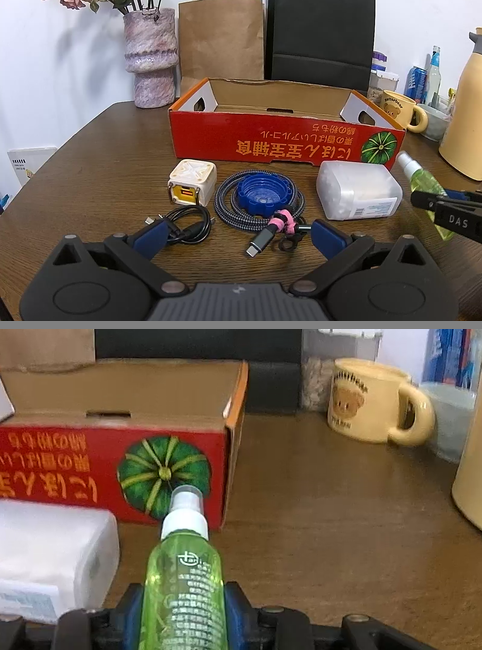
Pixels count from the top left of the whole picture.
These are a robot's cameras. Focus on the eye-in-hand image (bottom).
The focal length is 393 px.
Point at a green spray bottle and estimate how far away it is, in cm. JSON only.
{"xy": [183, 594], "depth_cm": 12.6}
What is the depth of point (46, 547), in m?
0.179
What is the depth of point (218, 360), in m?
0.456
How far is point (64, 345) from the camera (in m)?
0.493
